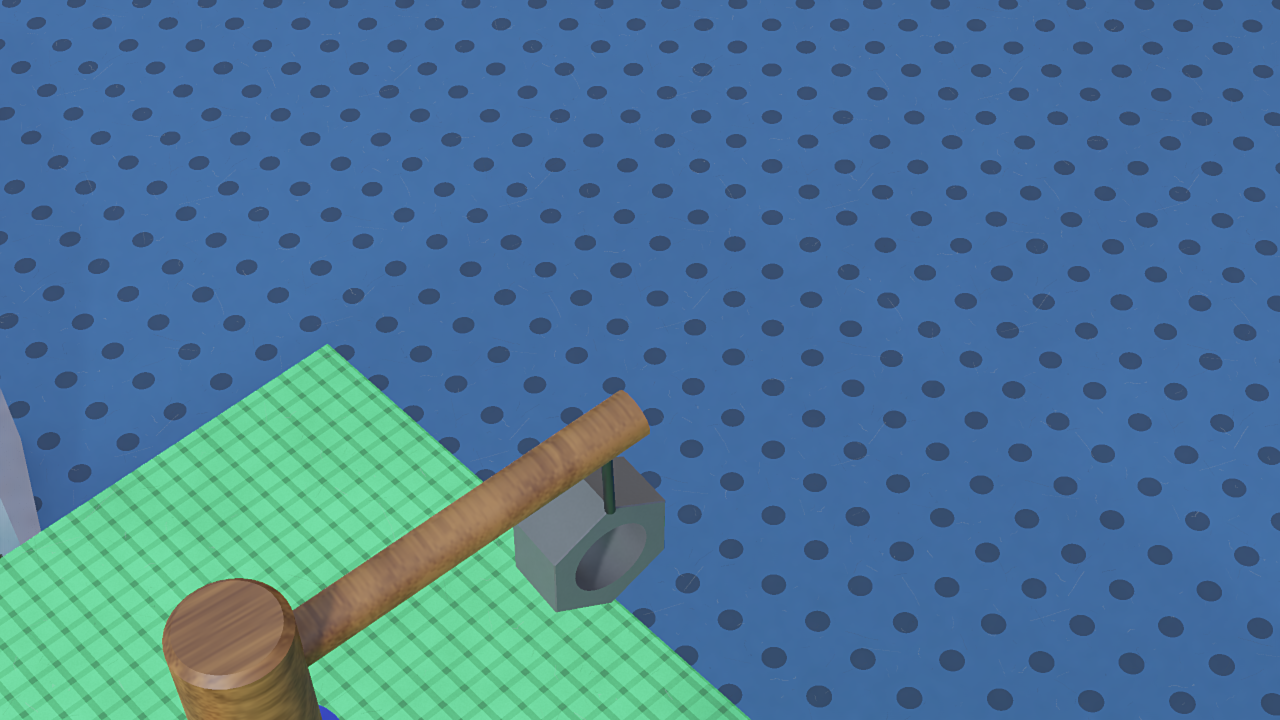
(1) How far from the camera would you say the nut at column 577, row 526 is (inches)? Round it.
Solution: 19 inches
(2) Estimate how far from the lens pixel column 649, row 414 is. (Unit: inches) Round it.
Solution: 79 inches
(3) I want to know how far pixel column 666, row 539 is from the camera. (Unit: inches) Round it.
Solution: 75 inches
